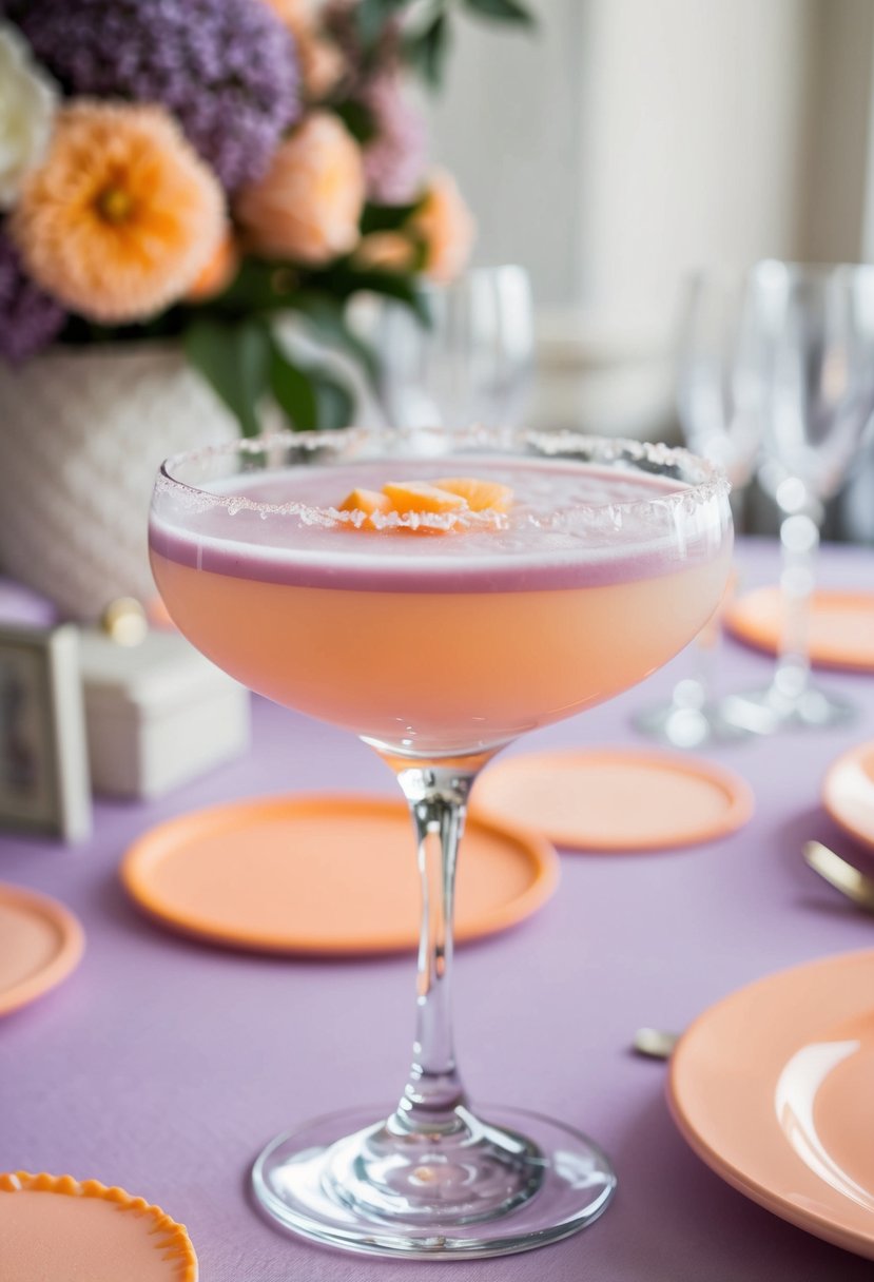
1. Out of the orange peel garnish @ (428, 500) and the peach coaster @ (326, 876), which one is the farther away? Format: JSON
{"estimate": "peach coaster"}
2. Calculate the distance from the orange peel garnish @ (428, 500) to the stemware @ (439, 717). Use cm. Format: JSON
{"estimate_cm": 4.1}
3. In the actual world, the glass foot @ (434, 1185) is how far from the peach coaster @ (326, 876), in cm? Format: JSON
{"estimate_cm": 14.4}
